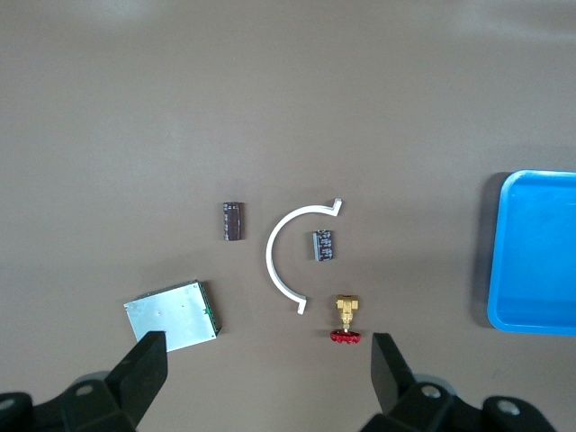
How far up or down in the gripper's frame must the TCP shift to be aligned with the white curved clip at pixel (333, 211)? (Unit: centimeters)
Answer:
4.2 cm up
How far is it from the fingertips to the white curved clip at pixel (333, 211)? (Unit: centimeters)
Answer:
40.7 cm
